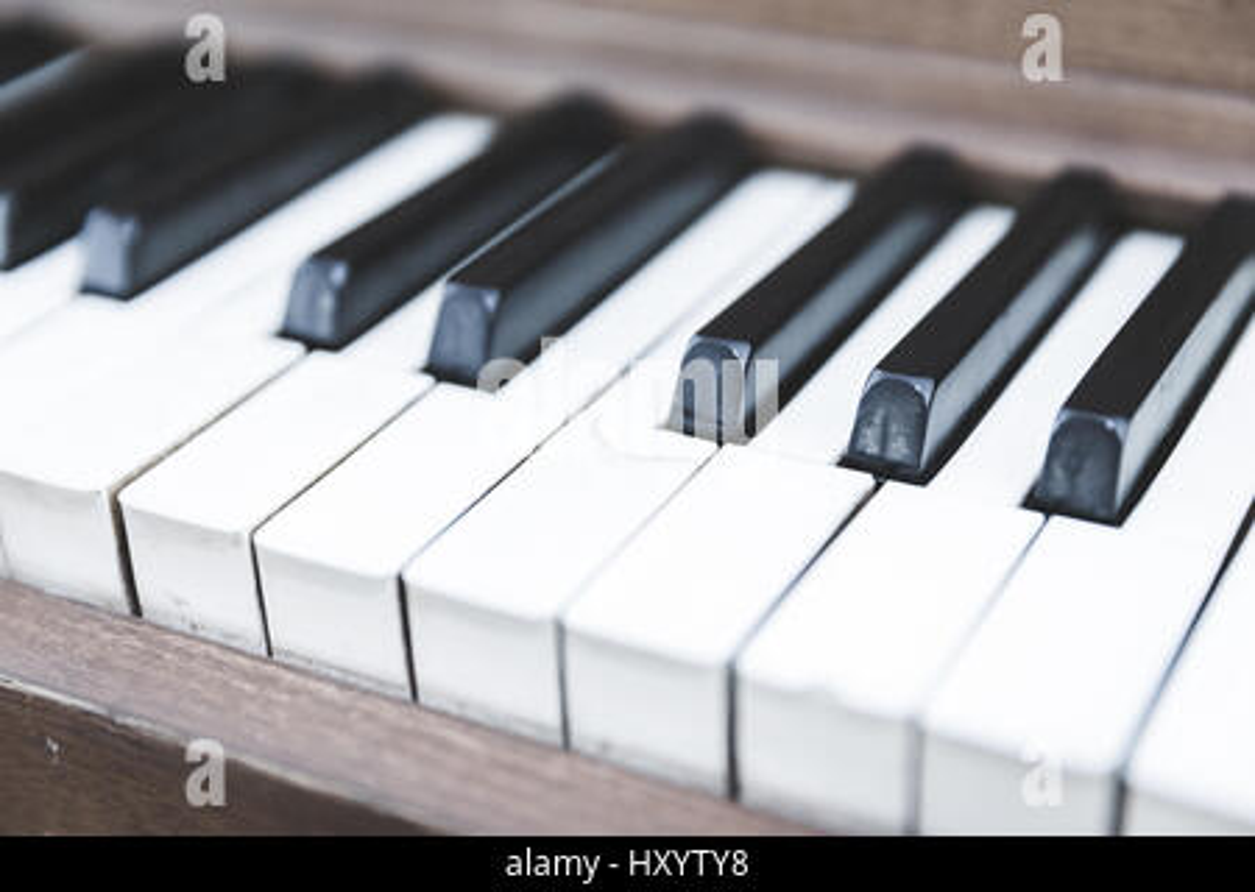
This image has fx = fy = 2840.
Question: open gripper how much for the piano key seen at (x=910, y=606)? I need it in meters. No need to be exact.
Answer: 0.02 meters

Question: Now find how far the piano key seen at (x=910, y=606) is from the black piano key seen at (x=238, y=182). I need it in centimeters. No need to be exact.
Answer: 19 centimeters

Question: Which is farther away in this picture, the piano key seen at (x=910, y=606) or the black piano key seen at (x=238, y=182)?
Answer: the black piano key

